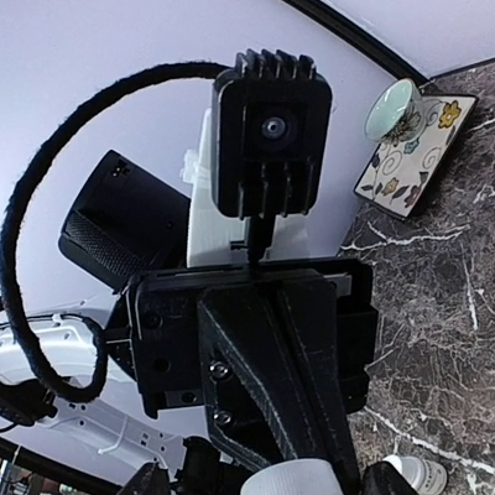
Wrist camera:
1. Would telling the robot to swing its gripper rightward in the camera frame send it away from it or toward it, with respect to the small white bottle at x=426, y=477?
Toward it.
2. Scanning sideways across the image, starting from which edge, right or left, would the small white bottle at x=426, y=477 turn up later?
Left.
